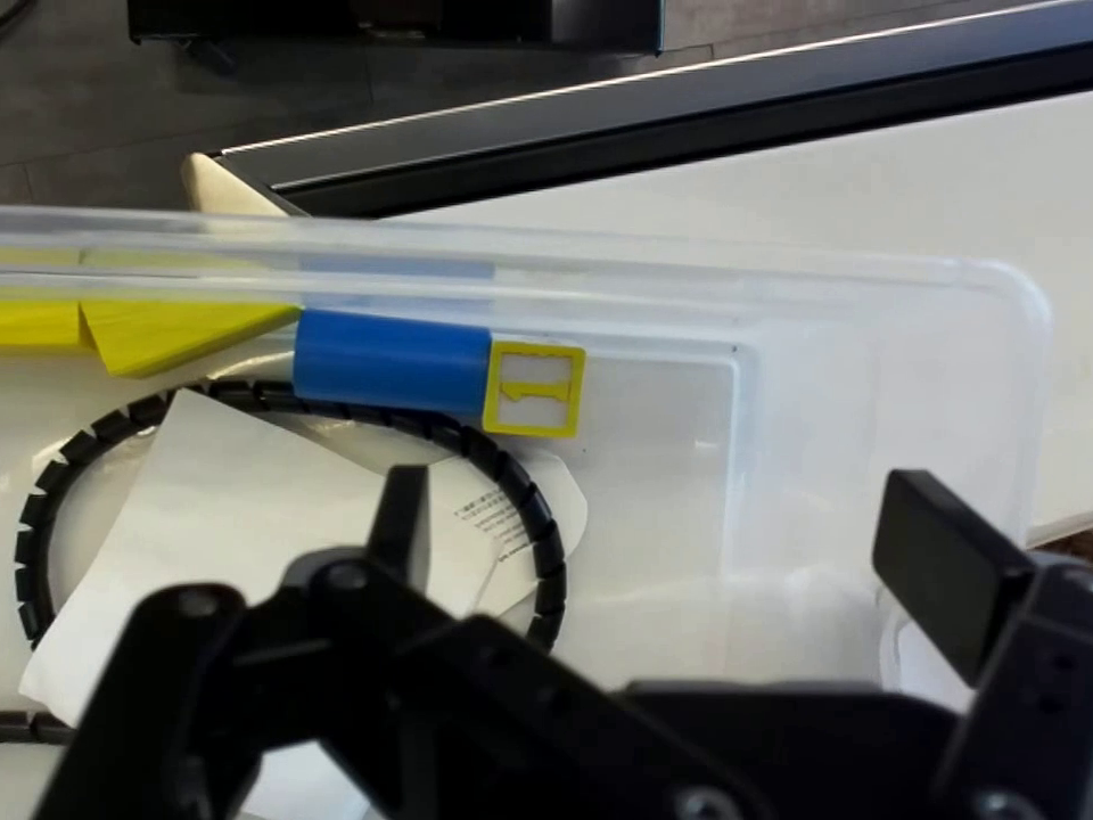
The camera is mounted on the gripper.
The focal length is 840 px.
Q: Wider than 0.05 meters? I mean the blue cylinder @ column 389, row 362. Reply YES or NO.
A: NO
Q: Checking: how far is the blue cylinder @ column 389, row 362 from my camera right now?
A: Roughly 26 centimeters
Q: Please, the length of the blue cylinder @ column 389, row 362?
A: Roughly 6 centimeters
